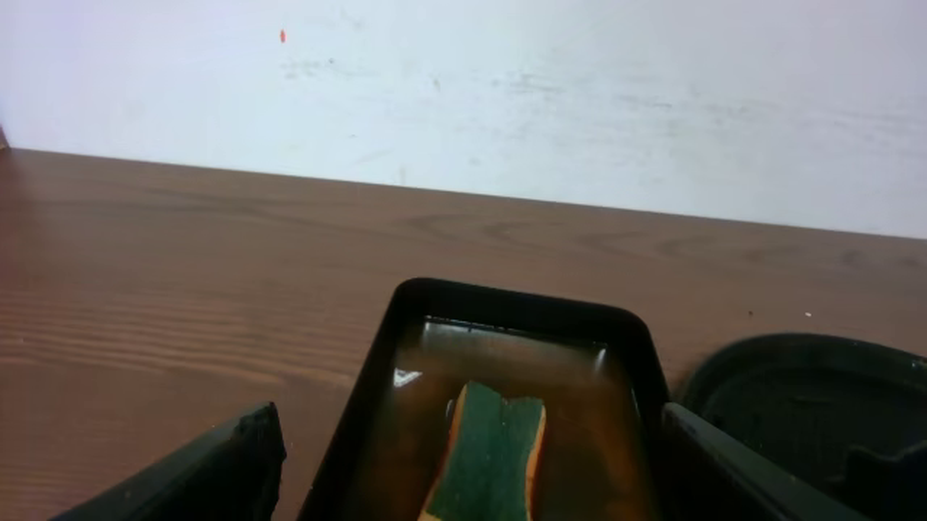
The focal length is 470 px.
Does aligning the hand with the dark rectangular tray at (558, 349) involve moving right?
yes

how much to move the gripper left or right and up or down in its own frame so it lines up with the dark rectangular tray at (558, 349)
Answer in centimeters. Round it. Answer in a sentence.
It's 7 centimeters to the right and 15 centimeters down.

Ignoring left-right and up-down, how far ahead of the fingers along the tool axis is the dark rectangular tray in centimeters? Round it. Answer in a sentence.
That'd be 23 centimeters.

